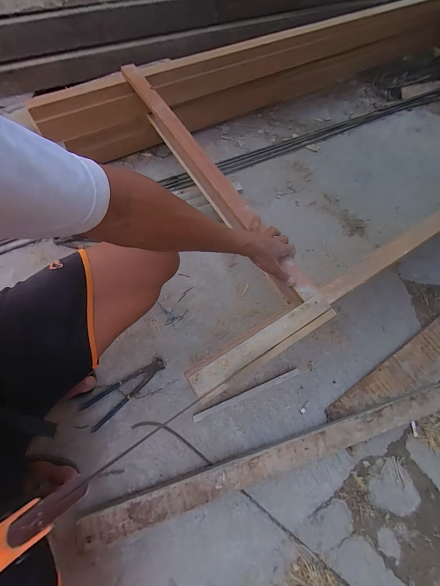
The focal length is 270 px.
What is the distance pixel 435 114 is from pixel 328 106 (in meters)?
0.469

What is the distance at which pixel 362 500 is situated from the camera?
0.616 meters

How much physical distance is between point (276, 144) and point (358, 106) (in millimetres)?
489

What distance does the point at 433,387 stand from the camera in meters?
0.695

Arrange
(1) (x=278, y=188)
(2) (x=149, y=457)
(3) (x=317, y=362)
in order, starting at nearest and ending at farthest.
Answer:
(2) (x=149, y=457)
(3) (x=317, y=362)
(1) (x=278, y=188)

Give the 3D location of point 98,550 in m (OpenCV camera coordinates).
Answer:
(-0.244, 0.517, 0.542)

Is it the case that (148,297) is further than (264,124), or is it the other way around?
(264,124)

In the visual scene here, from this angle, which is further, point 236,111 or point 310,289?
point 236,111

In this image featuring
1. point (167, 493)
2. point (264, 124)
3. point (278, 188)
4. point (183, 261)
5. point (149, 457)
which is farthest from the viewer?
point (264, 124)

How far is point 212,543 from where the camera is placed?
573 millimetres

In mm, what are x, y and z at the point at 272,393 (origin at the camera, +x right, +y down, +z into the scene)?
(136, 262, 700)

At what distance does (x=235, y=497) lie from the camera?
600 mm

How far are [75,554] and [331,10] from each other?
6.422ft

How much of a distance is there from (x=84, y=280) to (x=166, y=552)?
583 millimetres

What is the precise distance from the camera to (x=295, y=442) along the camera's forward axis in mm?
620

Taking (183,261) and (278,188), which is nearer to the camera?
(183,261)

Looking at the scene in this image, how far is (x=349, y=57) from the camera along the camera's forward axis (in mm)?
1123

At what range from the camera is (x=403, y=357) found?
73.9cm

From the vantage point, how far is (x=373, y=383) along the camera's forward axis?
2.310ft

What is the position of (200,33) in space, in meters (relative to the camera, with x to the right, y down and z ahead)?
(-0.077, -1.010, 1.051)

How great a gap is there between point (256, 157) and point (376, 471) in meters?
1.057

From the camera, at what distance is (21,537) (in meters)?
0.219

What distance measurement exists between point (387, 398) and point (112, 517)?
0.685 m
